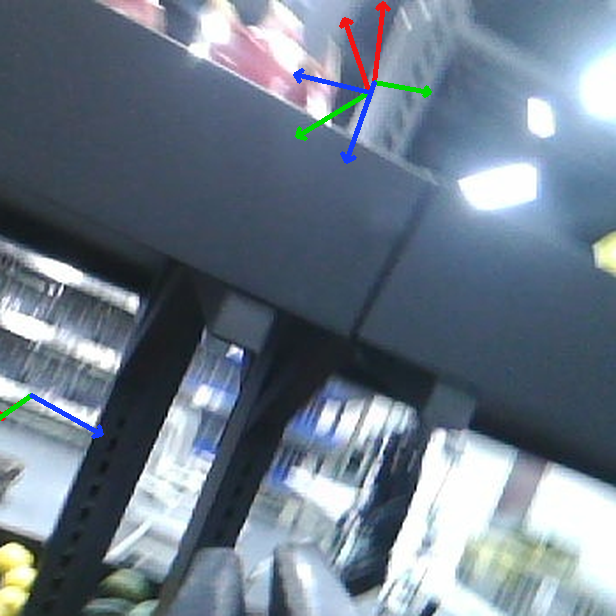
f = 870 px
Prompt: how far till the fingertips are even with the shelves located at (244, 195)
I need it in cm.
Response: 39.2

